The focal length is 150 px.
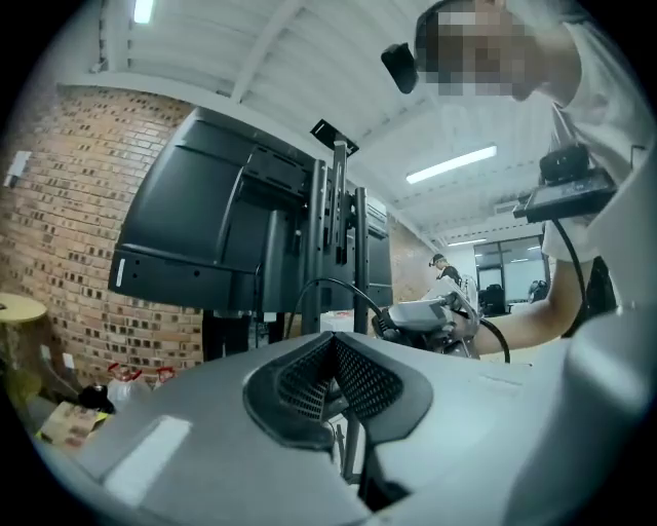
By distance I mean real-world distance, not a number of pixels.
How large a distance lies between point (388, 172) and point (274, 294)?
250.8 cm

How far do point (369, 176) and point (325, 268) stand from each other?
2316 millimetres

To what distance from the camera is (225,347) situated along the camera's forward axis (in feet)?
1.775

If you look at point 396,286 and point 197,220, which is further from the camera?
point 396,286

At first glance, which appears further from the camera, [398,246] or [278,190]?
[398,246]

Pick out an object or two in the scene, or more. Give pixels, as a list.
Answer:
- thin black cable (316,280)

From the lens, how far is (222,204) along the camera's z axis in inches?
14.61

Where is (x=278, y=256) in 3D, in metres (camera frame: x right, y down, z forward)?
(-0.152, -0.009, 0.439)

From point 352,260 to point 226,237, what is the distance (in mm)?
465

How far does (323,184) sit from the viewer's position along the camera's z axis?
0.475m

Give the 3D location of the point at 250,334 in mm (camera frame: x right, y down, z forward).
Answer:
(-366, 345, 626)

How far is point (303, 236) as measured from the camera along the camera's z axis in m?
0.492

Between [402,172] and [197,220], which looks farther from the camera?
[402,172]

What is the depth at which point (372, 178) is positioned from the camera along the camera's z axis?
2.335 meters

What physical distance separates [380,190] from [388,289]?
7.668ft

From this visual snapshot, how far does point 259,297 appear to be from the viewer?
0.396 metres

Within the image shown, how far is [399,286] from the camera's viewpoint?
8.771ft

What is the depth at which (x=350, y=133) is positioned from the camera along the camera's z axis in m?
1.635
